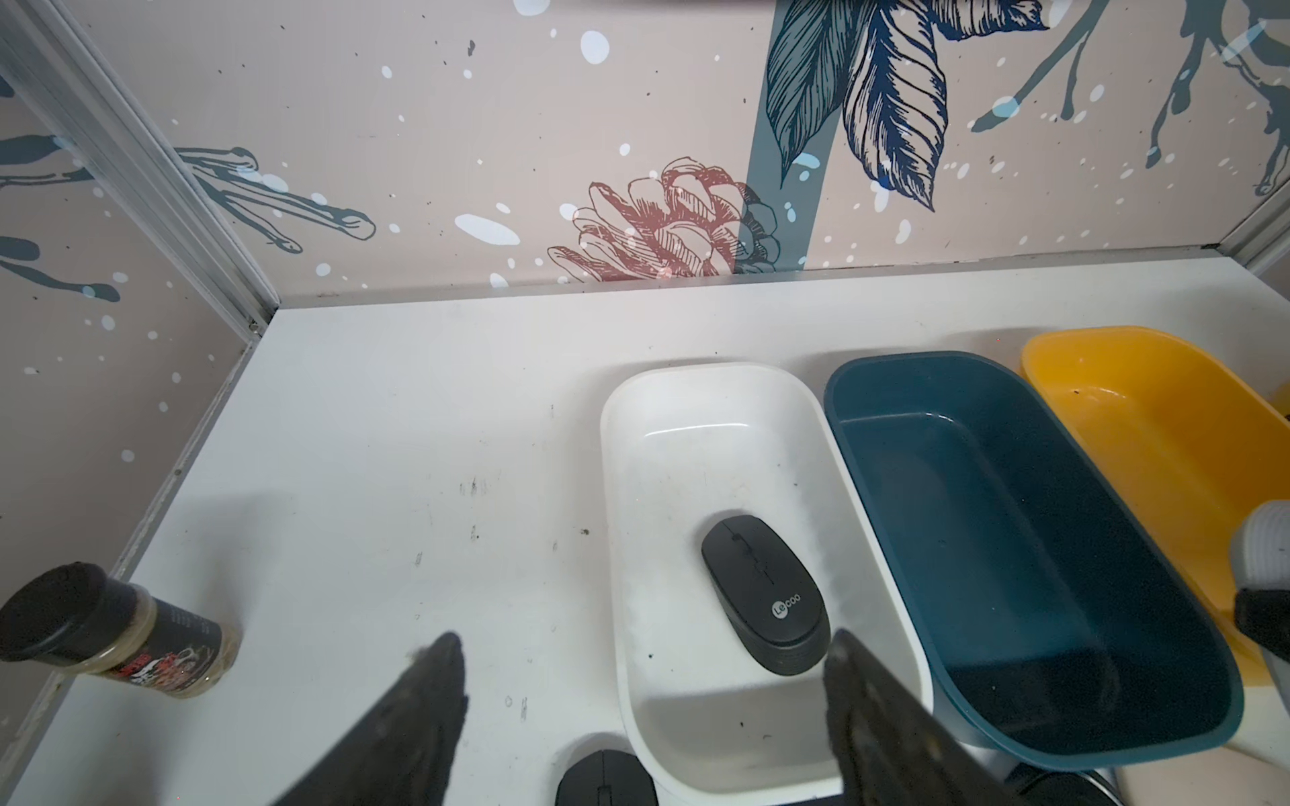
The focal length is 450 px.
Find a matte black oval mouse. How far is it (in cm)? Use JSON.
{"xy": [768, 592], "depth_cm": 28.6}
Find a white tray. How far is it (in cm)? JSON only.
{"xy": [714, 434], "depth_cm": 38.8}
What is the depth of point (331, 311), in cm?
48.2
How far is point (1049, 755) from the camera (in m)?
0.212
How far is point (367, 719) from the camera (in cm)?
7.0
